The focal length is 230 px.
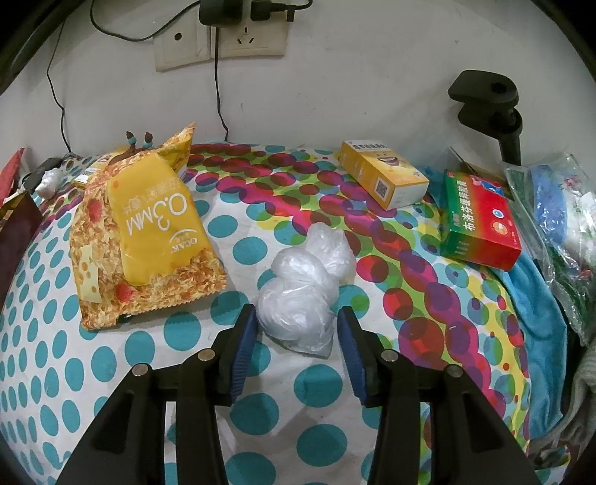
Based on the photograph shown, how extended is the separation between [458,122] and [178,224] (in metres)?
0.315

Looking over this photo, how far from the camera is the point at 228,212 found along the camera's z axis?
7.10 inches

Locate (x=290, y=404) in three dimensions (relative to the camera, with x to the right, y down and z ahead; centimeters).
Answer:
(-0.6, 7.5, 9.7)

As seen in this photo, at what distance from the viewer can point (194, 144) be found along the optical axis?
0.268 metres

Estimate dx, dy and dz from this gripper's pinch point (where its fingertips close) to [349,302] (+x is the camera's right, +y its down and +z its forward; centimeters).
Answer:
(2.8, -0.7, 0.8)

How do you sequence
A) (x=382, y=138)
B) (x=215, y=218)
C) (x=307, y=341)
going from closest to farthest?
(x=307, y=341) < (x=215, y=218) < (x=382, y=138)

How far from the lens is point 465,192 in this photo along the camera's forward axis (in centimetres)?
17.5

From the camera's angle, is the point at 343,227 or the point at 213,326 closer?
the point at 213,326

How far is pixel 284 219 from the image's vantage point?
0.589ft

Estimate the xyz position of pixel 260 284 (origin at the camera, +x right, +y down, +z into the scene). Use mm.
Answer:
(-26, 20, 141)

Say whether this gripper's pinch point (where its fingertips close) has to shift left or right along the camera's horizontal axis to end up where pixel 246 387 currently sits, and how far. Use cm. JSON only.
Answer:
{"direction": "left", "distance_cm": 2.9}

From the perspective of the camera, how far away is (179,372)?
64 mm

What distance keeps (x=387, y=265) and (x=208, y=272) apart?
0.118 meters

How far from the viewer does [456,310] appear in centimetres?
13.5

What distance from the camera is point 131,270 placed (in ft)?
0.356

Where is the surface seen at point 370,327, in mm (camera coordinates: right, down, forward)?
(41, 44, 127)

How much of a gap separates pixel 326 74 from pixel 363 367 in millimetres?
264

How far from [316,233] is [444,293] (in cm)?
10.6

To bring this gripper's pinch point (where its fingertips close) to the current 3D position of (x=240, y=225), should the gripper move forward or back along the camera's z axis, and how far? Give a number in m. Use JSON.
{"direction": "forward", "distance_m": 0.043}

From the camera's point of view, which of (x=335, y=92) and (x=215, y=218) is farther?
(x=335, y=92)

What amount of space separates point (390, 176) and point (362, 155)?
38mm

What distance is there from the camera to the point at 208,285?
0.372ft

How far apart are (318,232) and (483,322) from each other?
143 millimetres

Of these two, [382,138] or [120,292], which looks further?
[382,138]

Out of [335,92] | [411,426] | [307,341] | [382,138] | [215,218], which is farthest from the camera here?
[382,138]

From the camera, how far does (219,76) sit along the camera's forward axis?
199 mm

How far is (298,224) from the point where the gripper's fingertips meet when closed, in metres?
0.075
